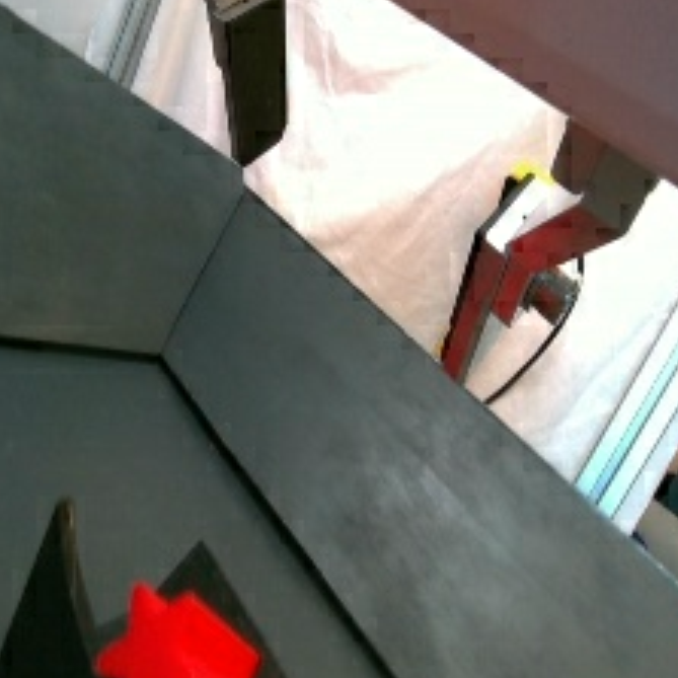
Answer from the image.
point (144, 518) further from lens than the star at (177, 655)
yes
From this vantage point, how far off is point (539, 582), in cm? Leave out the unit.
37.8
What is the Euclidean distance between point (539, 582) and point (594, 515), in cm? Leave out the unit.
7.3
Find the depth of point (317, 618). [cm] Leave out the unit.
35.3
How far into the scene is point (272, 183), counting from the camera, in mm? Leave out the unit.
694
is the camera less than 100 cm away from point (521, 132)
yes
